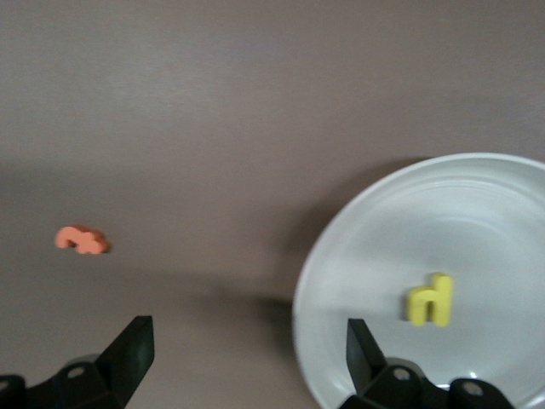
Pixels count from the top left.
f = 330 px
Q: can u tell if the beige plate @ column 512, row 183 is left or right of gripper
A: right
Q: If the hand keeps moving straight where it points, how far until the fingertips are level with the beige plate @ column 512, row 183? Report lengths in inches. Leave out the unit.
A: 1.2
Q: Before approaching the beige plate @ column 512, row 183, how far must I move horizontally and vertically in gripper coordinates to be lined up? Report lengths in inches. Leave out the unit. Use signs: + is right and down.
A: (5.8, -2.7)
